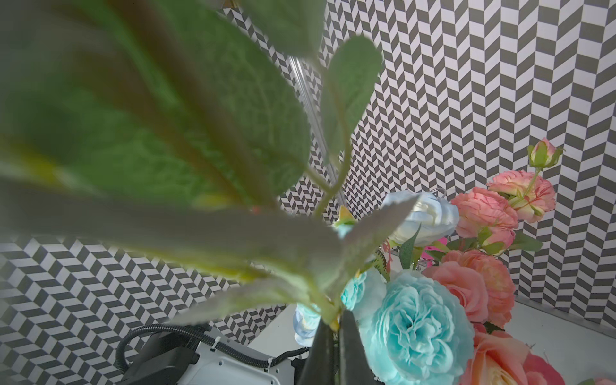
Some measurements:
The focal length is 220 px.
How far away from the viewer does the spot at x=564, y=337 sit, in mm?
482 millimeters
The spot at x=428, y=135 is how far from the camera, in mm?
574 millimeters
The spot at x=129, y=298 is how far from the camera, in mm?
571 millimeters
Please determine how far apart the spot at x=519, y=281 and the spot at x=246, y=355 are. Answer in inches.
27.0 inches
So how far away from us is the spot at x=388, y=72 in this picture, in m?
0.574 meters
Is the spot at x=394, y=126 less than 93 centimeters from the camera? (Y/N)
Y
